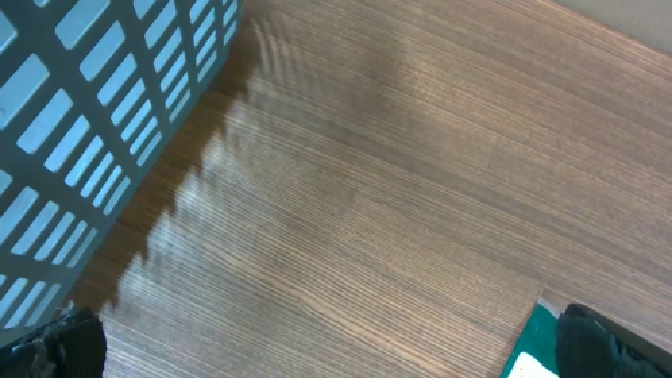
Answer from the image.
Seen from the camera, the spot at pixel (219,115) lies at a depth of 14.0 in.
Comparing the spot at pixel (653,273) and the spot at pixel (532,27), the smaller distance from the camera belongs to the spot at pixel (653,273).
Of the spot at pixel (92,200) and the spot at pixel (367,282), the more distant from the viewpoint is the spot at pixel (367,282).
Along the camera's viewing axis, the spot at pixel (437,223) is 13.7 in out.
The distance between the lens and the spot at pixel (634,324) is 13.4 in.
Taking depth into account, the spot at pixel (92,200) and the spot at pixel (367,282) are 7.5 in apart.
